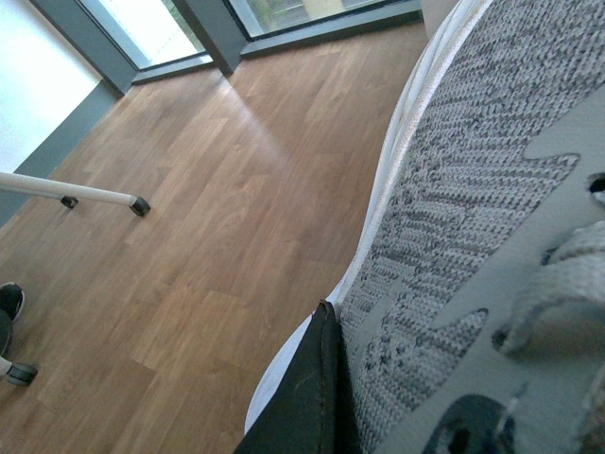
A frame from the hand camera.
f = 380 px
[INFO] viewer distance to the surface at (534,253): 8.4 cm.
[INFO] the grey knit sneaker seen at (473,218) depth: 7.6 cm.
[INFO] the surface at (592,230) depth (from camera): 7.7 cm.
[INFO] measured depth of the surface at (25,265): 132.0 cm.
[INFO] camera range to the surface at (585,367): 7.4 cm.
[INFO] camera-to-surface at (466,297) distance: 8.3 cm.
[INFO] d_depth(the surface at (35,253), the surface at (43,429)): 54.2 cm.
